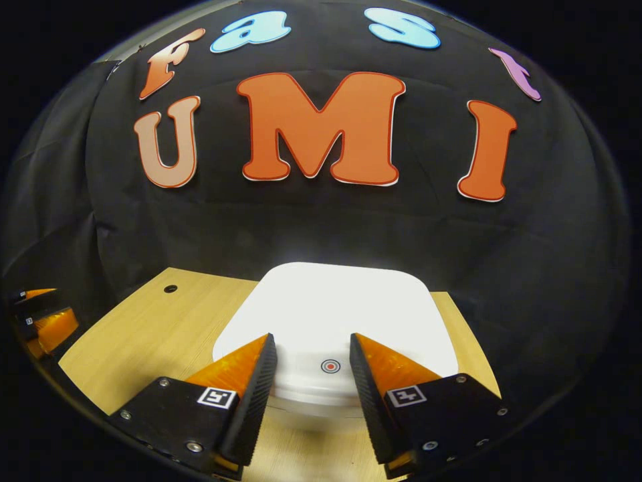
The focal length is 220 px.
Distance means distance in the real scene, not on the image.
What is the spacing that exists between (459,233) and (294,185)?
1.441ft

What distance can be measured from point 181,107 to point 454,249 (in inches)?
33.95

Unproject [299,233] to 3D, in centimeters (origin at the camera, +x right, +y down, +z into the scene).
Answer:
(-5.4, -2.2, 54.9)

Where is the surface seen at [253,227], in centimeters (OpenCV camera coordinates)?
(-18.4, -4.3, 56.4)

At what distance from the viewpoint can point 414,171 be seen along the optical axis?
1.356ft

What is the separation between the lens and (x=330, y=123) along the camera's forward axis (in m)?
0.37

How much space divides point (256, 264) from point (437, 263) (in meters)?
0.54

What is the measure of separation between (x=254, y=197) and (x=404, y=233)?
388mm

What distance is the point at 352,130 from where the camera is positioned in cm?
37.6

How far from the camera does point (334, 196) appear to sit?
1.562 feet

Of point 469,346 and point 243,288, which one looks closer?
point 469,346

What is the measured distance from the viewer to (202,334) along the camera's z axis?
0.45 m

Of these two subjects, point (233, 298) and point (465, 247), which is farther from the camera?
point (233, 298)

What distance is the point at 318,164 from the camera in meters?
0.43

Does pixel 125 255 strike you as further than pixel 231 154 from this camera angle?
Yes

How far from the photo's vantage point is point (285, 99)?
0.35 m

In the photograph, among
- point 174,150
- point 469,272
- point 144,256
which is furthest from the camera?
point 144,256

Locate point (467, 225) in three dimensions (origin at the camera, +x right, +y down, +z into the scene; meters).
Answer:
(0.377, -0.047, 0.460)

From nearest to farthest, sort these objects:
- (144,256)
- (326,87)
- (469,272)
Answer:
(326,87), (469,272), (144,256)

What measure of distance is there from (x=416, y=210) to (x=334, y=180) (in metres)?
0.21

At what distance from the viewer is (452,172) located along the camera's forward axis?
0.39m

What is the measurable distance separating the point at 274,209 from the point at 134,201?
0.60m

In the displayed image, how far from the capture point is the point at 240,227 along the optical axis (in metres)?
0.57
